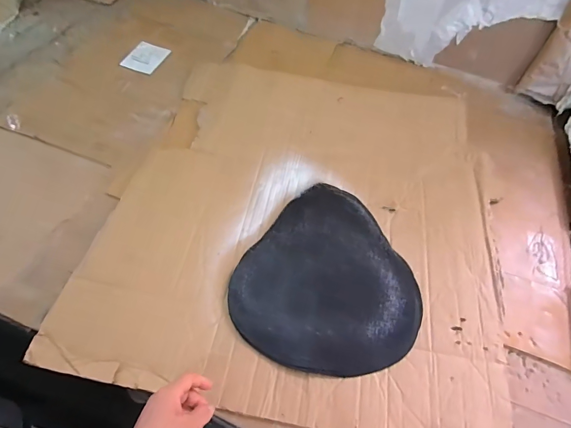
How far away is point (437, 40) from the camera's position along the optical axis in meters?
1.124

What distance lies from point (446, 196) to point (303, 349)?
1.613 ft

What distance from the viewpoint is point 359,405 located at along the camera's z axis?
58.1 cm

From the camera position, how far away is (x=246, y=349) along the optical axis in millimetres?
621

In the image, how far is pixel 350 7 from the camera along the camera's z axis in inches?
45.56

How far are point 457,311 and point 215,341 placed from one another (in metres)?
0.457

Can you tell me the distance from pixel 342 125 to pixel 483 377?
65.1 cm

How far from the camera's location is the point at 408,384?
0.600 metres

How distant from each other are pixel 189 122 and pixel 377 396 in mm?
746

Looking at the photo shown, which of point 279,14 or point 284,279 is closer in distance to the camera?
point 284,279

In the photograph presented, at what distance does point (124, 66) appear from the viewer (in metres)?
1.046

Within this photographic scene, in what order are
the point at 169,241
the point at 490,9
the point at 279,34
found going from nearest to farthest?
the point at 169,241
the point at 490,9
the point at 279,34

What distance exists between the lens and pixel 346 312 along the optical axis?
64.8 cm

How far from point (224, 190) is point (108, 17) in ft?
2.652

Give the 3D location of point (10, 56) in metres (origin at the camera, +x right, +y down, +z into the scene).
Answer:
(-0.777, -0.443, 0.994)

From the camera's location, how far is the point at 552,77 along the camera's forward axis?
1050mm

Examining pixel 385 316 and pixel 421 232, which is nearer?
pixel 385 316

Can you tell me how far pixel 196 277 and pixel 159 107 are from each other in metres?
0.512

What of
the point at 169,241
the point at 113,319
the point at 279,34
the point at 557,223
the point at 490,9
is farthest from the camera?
the point at 279,34

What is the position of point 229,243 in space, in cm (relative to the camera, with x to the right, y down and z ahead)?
(-11.5, 6.0, 72.4)

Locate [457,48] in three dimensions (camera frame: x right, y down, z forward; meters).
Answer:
(0.546, -0.527, 1.118)

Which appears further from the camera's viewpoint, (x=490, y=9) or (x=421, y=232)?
(x=490, y=9)

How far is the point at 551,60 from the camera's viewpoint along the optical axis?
1.034 m
